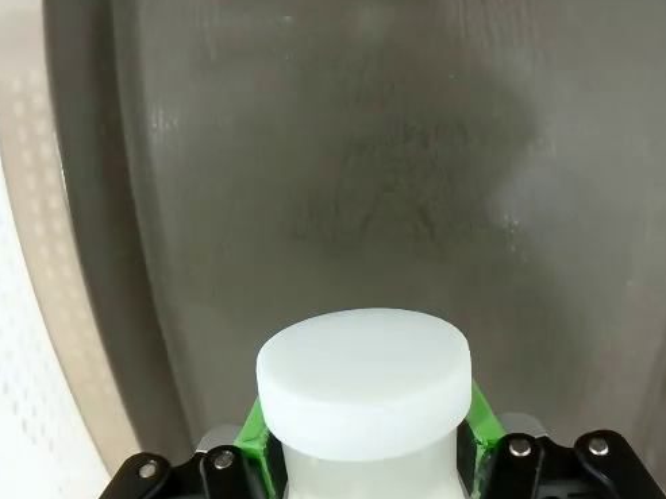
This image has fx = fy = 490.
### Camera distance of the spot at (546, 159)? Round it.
Approx. 17 cm.

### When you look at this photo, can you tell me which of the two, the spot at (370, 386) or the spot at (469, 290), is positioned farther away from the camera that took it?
The spot at (469, 290).

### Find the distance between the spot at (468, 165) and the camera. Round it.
Approx. 18 cm.

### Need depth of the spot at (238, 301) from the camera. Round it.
Approx. 21 cm.

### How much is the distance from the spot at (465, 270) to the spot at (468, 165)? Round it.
Approx. 4 cm.

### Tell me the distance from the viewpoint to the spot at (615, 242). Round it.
Approx. 18 cm.

